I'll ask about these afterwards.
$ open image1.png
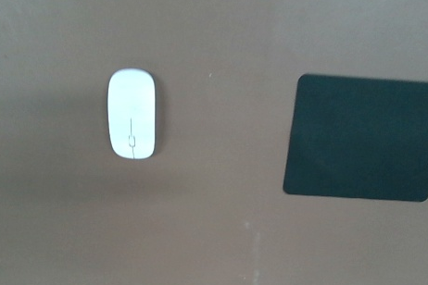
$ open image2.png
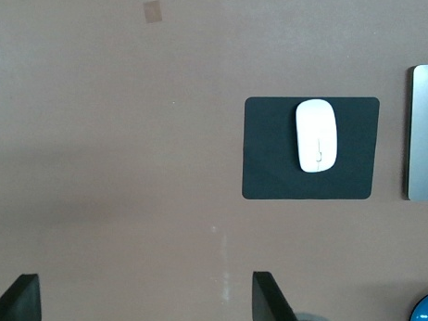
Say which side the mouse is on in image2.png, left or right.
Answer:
right
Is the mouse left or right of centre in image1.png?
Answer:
left
